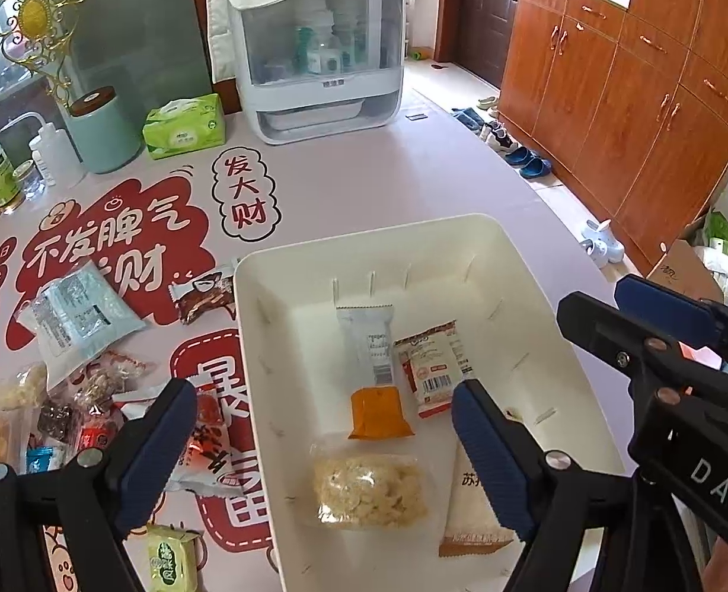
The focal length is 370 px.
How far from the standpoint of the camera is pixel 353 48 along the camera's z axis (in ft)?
1.422

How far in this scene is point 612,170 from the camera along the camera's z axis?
4.443ft

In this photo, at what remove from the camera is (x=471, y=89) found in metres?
2.321

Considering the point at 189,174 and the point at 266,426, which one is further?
the point at 189,174

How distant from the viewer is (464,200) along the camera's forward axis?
464mm

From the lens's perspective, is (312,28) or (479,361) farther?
(312,28)

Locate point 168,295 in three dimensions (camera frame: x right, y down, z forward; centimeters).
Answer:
(-20.9, 0.1, 35.3)

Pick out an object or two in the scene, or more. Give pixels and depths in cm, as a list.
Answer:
- small green square packet [168,563]: 19.4 cm
- brown chocolate wrapper [204,296]: 33.8 cm
- pale blue flat pouch [80,317]: 29.4 cm
- small red-and-white barcode packet [431,368]: 30.5 cm
- cream rectangular plastic bin [524,277]: 29.2 cm
- grey-and-orange long foil packet [372,365]: 30.2 cm

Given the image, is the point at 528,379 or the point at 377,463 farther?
the point at 528,379

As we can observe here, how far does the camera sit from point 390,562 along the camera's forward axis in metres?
0.227

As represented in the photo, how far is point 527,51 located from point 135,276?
2.069 meters

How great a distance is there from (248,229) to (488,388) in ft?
1.037

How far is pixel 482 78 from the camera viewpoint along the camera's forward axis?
2.482 m

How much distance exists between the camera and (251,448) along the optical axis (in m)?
0.274

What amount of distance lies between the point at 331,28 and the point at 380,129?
0.636 ft

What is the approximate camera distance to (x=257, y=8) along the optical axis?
1.033 feet

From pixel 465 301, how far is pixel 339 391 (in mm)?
157

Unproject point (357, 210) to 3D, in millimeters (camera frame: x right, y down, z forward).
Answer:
(-7, -105, 439)
